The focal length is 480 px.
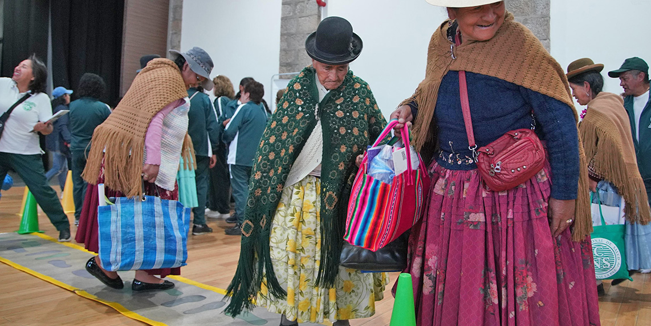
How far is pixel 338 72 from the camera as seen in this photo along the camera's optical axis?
222 cm

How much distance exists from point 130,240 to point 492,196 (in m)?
2.01

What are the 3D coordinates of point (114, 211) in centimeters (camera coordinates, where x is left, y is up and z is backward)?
(116, -27, -270)

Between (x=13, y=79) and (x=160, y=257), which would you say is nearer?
(x=160, y=257)

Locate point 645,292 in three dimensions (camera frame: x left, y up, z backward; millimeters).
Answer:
(-2322, -940, -3472)

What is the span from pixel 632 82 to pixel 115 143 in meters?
3.84

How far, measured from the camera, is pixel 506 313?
1.53m

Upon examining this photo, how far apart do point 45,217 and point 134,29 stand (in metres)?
4.72

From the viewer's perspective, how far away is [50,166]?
9975 mm

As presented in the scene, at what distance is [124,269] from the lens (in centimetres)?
273

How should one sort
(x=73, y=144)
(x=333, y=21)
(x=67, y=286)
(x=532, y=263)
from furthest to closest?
(x=73, y=144), (x=67, y=286), (x=333, y=21), (x=532, y=263)

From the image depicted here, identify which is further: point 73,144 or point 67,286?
point 73,144

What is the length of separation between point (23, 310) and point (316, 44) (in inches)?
86.0

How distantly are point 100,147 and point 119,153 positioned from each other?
161 mm

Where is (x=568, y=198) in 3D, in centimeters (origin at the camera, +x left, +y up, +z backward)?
(-78, -11, -155)

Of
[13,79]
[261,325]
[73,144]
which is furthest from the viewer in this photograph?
[73,144]

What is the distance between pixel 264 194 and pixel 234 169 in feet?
10.3

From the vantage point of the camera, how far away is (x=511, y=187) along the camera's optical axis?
154 centimetres

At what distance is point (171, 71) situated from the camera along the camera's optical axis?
290 centimetres

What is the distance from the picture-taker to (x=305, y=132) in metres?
2.24

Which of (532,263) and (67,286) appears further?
(67,286)

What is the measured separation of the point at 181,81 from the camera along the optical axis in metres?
2.93

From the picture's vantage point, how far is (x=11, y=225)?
514 cm
